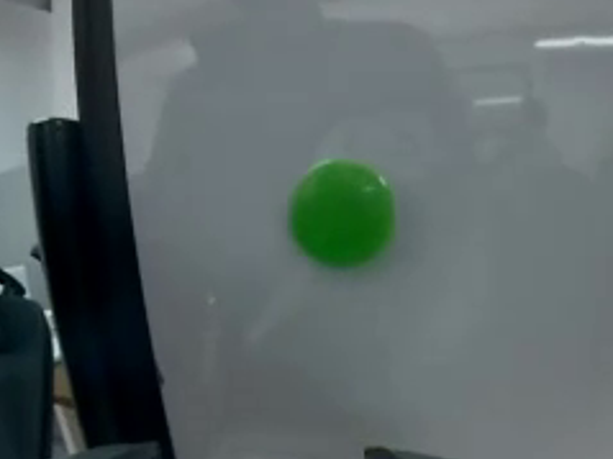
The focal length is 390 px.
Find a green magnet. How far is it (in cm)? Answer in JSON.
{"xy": [344, 219], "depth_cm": 10.1}
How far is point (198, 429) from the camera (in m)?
0.140
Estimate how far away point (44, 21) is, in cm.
220.8
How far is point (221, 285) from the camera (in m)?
0.127
